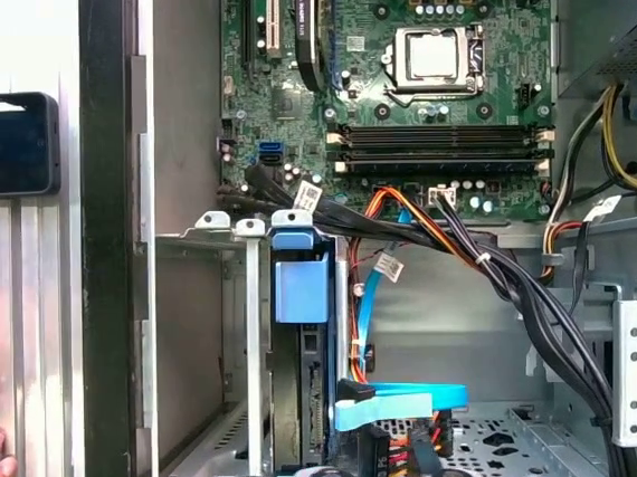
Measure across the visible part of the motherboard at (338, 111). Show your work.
Real span ~ 24.2 cm
Edge pixels: (222, 111), (551, 111)
Span in pixels = 551 - 222 = 329 px
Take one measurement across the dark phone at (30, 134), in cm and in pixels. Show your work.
Real span ~ 7.8 cm
Edge pixels: (30, 93), (30, 194)
Span in pixels = 194 - 93 = 101 px
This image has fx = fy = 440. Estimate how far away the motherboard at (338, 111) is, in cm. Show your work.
Depth = focal length * real span / span in pixels = 440 * 24.2 / 329 = 32.4 cm
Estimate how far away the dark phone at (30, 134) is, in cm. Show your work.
Depth = focal length * real span / span in pixels = 440 * 7.8 / 101 = 34.0 cm
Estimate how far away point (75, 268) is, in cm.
34.9
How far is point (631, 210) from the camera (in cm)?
32.5
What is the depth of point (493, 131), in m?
0.318
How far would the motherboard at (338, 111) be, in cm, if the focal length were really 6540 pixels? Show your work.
Depth = focal length * real span / span in pixels = 6540 * 24.2 / 329 = 481.1 cm
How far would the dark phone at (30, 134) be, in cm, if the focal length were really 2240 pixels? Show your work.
Depth = focal length * real span / span in pixels = 2240 * 7.8 / 101 = 173.0 cm
